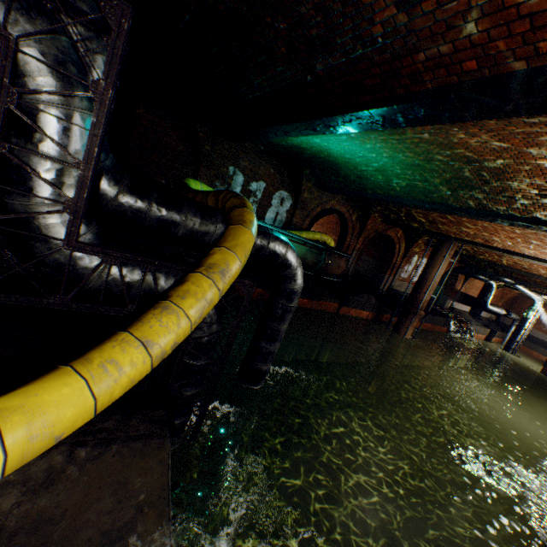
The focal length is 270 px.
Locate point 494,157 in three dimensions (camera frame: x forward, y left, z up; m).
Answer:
(4.96, -4.01, 2.10)

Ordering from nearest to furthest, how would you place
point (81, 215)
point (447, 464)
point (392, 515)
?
point (81, 215) → point (392, 515) → point (447, 464)

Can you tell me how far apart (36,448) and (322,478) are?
1031cm

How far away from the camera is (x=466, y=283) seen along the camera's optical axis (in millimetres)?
24828

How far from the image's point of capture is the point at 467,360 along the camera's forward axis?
26.6 meters

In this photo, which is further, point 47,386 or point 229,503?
point 229,503

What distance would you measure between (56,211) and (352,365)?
17.3 metres

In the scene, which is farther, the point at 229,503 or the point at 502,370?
the point at 502,370

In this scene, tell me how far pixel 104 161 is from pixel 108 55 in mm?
1437

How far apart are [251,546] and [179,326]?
25.3ft

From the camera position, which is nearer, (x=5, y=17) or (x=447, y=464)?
(x=5, y=17)

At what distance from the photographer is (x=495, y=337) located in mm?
27719

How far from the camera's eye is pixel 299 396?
42.9ft

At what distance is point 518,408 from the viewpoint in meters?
21.9

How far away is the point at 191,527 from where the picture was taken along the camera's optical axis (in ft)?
21.6

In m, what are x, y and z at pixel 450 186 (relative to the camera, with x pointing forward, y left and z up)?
(6.87, -4.46, 2.18)

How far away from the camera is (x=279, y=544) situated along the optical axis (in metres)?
7.08

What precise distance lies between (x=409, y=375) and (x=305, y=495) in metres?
14.6

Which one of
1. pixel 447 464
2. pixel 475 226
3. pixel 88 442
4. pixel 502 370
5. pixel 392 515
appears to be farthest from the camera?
pixel 502 370

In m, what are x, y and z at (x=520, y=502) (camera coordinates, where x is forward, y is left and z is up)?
(11.45, -10.36, -9.57)

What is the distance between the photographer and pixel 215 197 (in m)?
4.73

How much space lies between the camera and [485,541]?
29.1ft

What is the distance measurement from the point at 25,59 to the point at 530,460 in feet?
81.4
